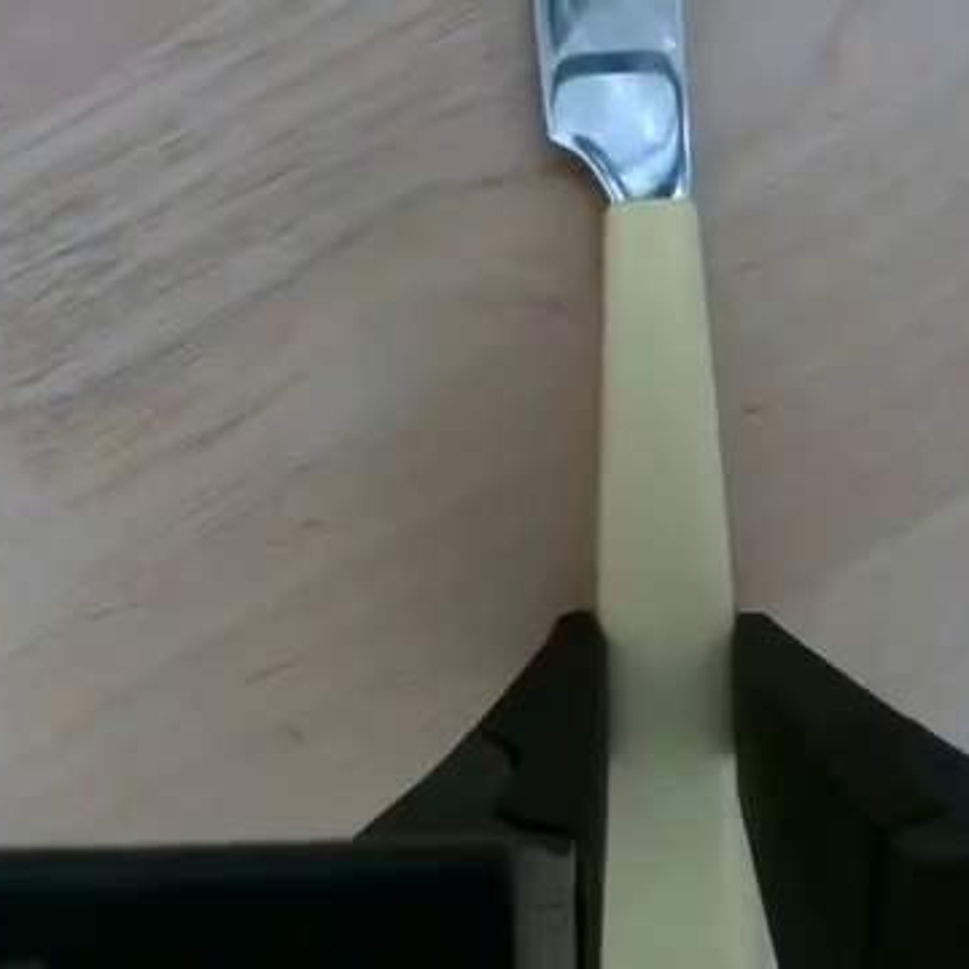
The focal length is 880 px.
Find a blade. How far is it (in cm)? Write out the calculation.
Position in the image: (617, 111)
Edges: (546, 102), (686, 96)
Size in pixels = √((686 - 546)² + (102 - 96)²) = 140 px
Physical size ≈ 1.4 cm
Distance from the camera = focal length · physical size / size in pixels = 880 · 1.4 / 140 = 8.8 cm
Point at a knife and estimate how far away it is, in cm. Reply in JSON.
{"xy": [650, 405], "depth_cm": 9.3}
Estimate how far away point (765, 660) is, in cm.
9.0
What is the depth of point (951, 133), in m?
0.09
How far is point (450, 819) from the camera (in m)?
0.06
